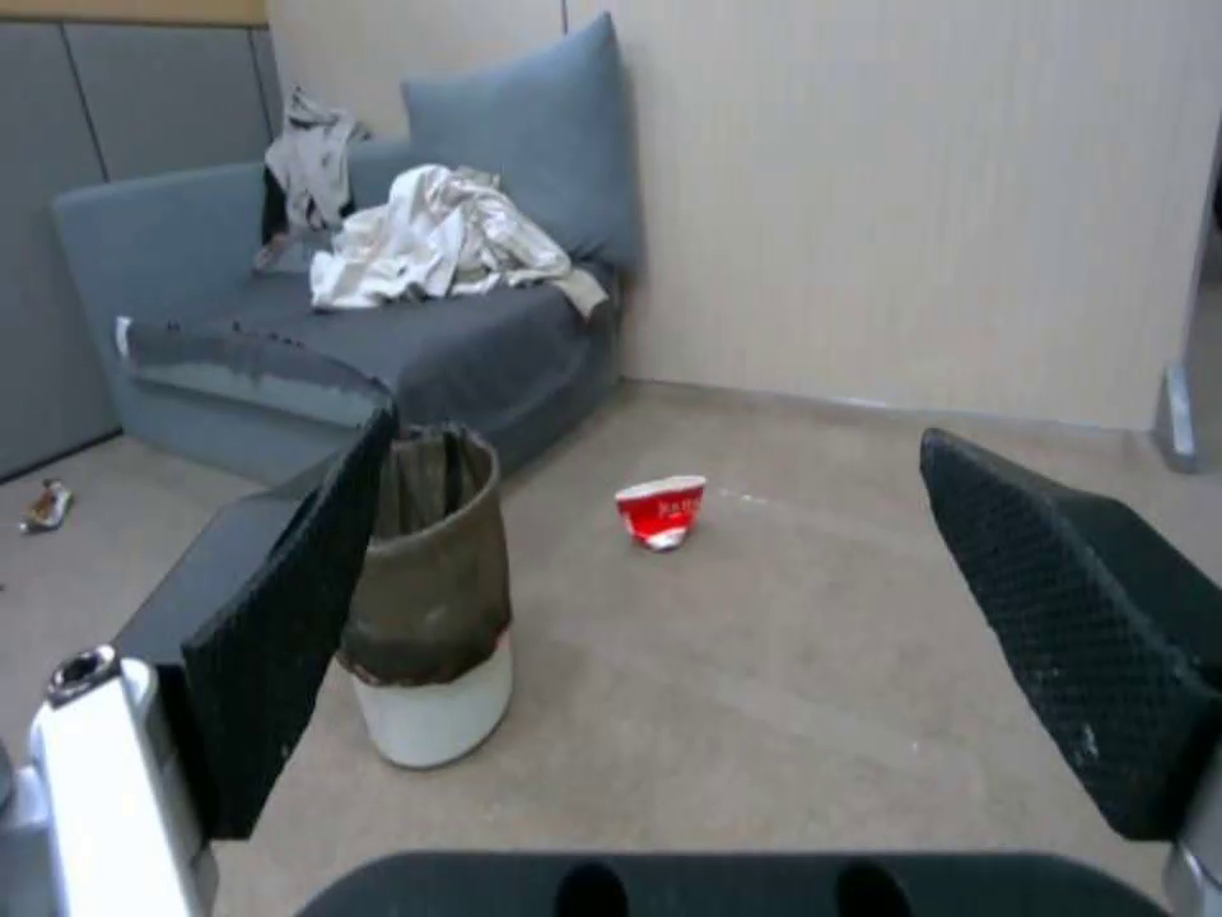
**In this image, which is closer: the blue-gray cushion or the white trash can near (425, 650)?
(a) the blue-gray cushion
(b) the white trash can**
(b)

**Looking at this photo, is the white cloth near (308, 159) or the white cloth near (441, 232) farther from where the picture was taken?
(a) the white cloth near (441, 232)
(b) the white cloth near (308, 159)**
(b)

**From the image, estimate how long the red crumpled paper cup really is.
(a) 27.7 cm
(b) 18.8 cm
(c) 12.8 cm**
(c)

